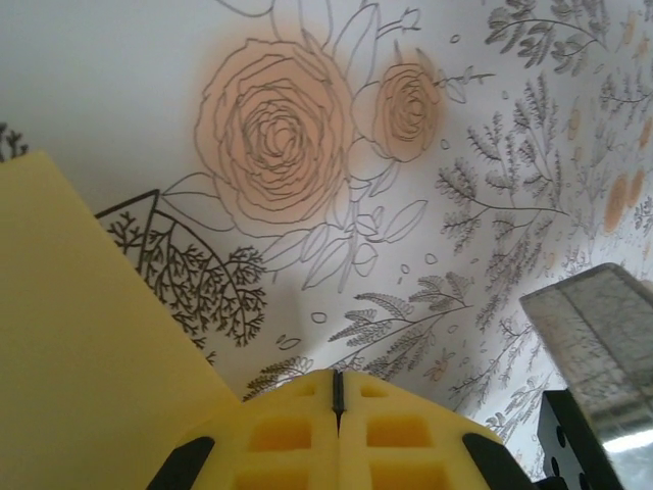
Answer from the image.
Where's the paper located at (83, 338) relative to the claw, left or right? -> left
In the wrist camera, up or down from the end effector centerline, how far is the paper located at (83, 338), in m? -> 0.029 m up
